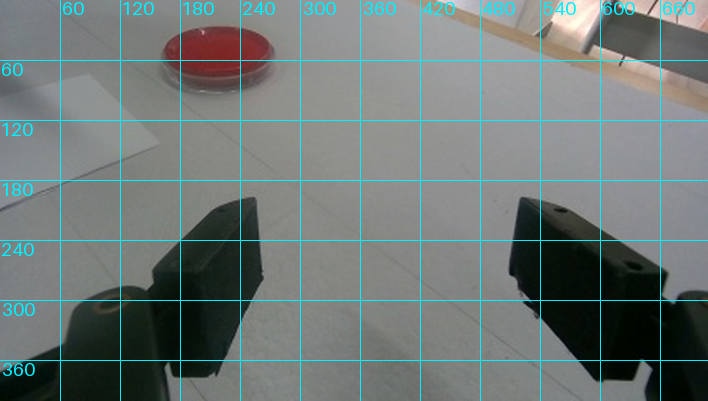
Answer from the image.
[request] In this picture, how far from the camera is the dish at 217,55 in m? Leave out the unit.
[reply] 0.264
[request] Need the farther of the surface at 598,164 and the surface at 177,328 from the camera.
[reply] surface at 598,164
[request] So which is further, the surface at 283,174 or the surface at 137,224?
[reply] surface at 283,174
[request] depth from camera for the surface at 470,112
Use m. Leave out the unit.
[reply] 0.265
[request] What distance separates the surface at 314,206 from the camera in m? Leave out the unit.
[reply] 0.189
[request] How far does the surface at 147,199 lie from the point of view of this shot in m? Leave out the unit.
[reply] 0.182
